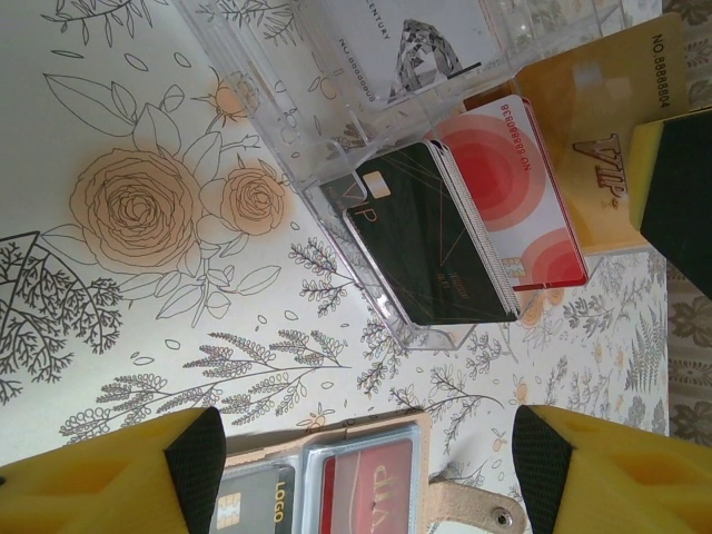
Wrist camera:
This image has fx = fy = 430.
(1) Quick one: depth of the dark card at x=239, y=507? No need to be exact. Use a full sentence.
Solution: The camera is separated from the dark card at x=239, y=507 by 15 cm.
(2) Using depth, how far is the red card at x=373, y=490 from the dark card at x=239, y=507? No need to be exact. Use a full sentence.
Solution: Taking depth into account, the red card at x=373, y=490 and the dark card at x=239, y=507 are 7 cm apart.
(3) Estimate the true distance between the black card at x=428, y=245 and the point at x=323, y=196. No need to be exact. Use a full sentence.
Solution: The real-world distance between the black card at x=428, y=245 and the point at x=323, y=196 is approximately 5 cm.
